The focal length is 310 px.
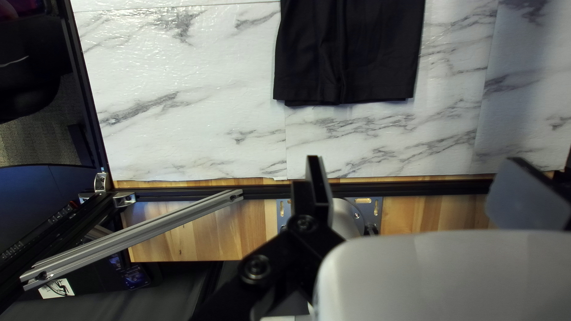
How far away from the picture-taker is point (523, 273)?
6.8cm

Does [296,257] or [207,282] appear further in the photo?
[207,282]

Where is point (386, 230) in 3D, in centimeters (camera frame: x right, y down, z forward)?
(20.1, 12.4, 57.4)

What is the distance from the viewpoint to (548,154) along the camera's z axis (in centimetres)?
51.2

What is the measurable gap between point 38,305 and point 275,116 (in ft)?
3.51

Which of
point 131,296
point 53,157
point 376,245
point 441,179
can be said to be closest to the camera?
point 376,245

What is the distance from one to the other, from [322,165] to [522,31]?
1.636 ft

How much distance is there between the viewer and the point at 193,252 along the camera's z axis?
0.60m

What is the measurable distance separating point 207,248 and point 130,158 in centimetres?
21.8

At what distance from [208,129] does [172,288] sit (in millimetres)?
732

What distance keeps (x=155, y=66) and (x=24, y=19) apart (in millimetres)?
217

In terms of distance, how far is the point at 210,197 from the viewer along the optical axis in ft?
1.67

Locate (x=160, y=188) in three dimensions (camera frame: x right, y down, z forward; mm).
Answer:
(-205, 46, 556)

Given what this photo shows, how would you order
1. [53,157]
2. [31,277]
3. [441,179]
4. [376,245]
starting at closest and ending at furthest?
[376,245], [31,277], [441,179], [53,157]

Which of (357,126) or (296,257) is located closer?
(296,257)

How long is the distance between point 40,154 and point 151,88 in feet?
4.57

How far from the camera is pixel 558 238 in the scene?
0.08 metres

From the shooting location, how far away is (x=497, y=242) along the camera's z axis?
77mm

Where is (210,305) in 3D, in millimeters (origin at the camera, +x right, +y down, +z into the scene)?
(-18, 40, 87)

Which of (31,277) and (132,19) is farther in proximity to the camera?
(132,19)

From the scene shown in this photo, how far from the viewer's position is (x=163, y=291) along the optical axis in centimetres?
102.6

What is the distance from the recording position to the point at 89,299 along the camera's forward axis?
1022 mm

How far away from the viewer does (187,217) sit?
0.47m
